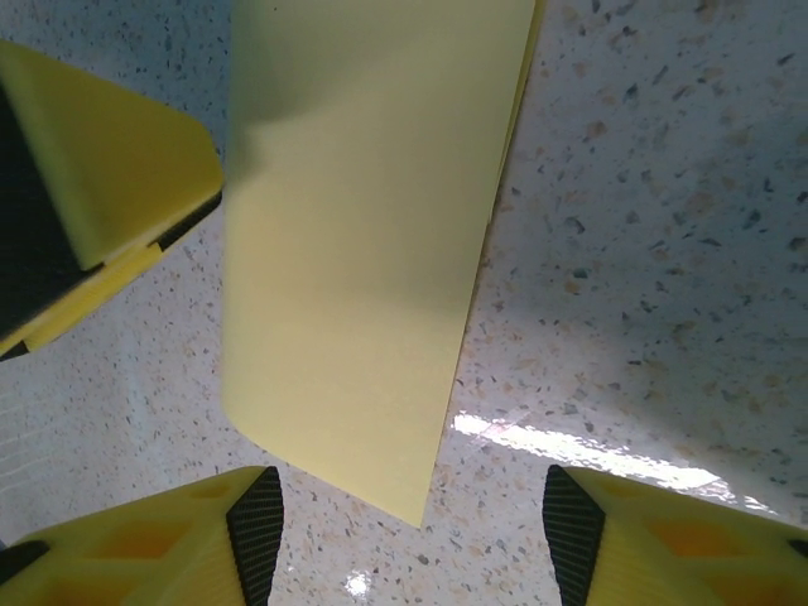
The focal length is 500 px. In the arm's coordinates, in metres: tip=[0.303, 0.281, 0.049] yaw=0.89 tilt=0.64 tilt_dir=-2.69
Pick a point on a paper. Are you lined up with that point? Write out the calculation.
Paper: at (371, 106)
Spot straight below the gripper: (501, 417)
Gap right in the image ≈ -0.037 m
Gap up in the image ≈ 0.078 m
Image right, in the arm's axes = (cos(yaw), sin(yaw)) = (cos(0.89), sin(0.89)) = (0.629, 0.777)
Image up, in the arm's axes = (-sin(yaw), cos(yaw)) = (-0.777, 0.629)
Move = gap right × image right + gap up × image up = -0.037 × (0.629, 0.777) + 0.078 × (-0.777, 0.629) = (-0.084, 0.020) m
Target = tip + move = (0.303, 0.281) + (-0.084, 0.020) = (0.219, 0.301) m
Distance to move = √((-0.084)² + 0.020²) = 0.086 m
Lined up (within 0.02 m)? 0.086 ≥ 0.02, so no
